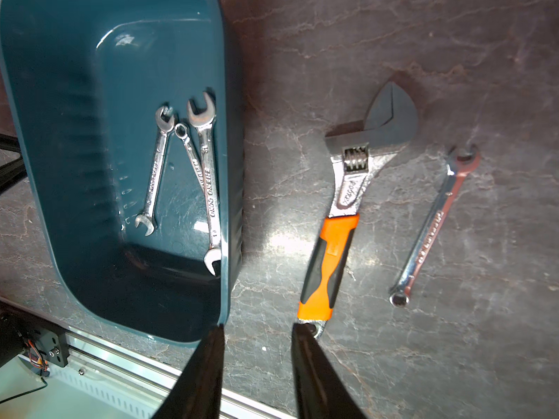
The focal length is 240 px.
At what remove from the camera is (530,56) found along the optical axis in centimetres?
14.7

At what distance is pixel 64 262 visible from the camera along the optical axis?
188 millimetres

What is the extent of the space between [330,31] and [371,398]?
0.298 m

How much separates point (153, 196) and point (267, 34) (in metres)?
0.163

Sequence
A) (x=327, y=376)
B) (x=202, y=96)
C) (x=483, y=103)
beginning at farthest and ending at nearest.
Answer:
(x=202, y=96)
(x=483, y=103)
(x=327, y=376)

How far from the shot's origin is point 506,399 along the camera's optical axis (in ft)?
0.699

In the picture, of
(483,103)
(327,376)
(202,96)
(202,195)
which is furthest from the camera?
(202,195)

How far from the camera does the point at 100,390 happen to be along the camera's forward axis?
1.139ft

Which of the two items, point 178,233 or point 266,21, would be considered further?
point 178,233

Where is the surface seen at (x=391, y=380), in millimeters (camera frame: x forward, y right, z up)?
(231, 101, -147)

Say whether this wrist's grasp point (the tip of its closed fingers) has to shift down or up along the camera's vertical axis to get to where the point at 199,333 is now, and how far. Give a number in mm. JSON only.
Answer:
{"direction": "down", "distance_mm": 42}

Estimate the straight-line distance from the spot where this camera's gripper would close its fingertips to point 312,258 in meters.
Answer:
0.110

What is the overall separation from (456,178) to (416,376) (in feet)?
0.548

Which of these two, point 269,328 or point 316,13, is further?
point 269,328

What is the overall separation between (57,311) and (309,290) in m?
0.379

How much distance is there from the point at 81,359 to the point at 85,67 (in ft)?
1.289

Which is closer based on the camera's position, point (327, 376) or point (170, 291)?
point (327, 376)

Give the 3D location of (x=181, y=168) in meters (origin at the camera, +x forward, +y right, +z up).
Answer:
(0.205, -0.090, 0.035)

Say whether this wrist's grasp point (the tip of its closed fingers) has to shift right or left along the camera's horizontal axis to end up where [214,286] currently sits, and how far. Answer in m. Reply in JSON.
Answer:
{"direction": "left", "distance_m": 0.054}

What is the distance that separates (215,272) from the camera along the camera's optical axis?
0.729 ft

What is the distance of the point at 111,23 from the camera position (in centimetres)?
17.4

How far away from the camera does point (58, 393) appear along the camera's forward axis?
0.358m

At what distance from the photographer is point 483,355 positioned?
0.206 meters

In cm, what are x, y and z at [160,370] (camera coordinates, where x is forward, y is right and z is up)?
(30.3, -16.2, -20.3)

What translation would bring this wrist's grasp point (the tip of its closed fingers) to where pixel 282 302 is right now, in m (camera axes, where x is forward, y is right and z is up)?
(0.135, 0.012, -0.034)

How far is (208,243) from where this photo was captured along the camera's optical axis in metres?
0.223

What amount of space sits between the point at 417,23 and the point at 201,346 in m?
0.198
